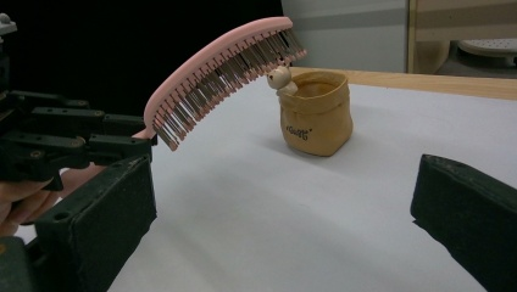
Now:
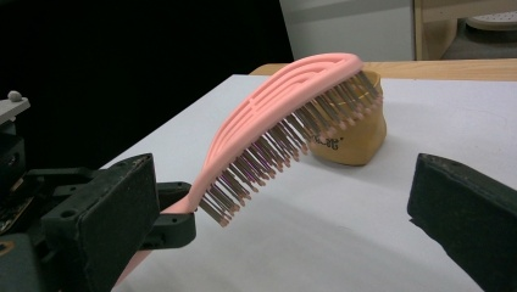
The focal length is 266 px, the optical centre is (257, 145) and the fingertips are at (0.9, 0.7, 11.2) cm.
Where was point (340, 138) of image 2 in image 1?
[309, 129]
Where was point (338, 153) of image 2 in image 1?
[307, 144]
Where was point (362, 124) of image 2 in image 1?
[329, 119]
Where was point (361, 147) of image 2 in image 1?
[327, 140]
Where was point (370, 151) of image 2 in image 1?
[335, 144]
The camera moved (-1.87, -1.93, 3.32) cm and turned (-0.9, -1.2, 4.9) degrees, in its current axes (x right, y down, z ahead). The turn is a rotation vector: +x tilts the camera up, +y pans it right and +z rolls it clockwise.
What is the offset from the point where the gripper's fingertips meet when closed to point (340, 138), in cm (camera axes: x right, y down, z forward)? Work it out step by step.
Same point in image 1: (309, 129)
Lens distortion: small
Corrected for the turn = (309, 129) rotated by (0.9, 1.2, -4.9) degrees = (313, 120)
Shift in x = 313 - 340 = -27 px
Pixels from centre = 313 - 257 = 56 px
Depth = (focal length · move right - pixels from centre · move ahead) / shift = (266 · (-1.87) - 56 · 3.32) / (-27) = (-497.42 - 185.92) / (-27) = -683.34 / (-27) = 25.3 cm
Right of the camera = (x - centre x) · depth / focal length = (340 - 257) · 25.3 / 266 = 7.9 cm
Down from the camera = (y - centre y) · depth / focal length = (138 - 145) · 25.3 / 266 = -0.7 cm
From the fingertips = (right, down, depth) - fingertips = (7.9, -0.7, 25.3) - (0.9, 0.7, 11.2) = (7.0, -1.4, 14.1) cm
Between the fingers? no
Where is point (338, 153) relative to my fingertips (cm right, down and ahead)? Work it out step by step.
Same point in image 1: (307, 144)
Lens distortion: small
Corrected for the turn = (307, 144) rotated by (0.9, 1.2, -4.9) degrees = (312, 135)
Shift in x = 312 - 338 = -26 px
Pixels from centre = 312 - 257 = 55 px
Depth = (focal length · move right - pixels from centre · move ahead) / shift = (266 · (-1.87) - 55 · 3.32) / (-26) = (-497.42 - 182.6) / (-26) = -680.02 / (-26) = 26.2 cm
Right of the camera = (x - centre x) · depth / focal length = (338 - 257) · 26.2 / 266 = 8.0 cm
Down from the camera = (y - centre y) · depth / focal length = (153 - 145) · 26.2 / 266 = 0.8 cm
From the fingertips = (right, down, depth) - fingertips = (8.0, 0.8, 26.2) - (0.9, 0.7, 11.2) = (7.1, 0.1, 15.0) cm
Between the fingers? no
